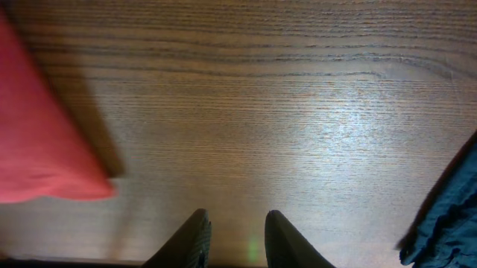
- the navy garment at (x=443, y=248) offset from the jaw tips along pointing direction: 11.1 centimetres
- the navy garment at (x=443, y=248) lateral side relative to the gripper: Right
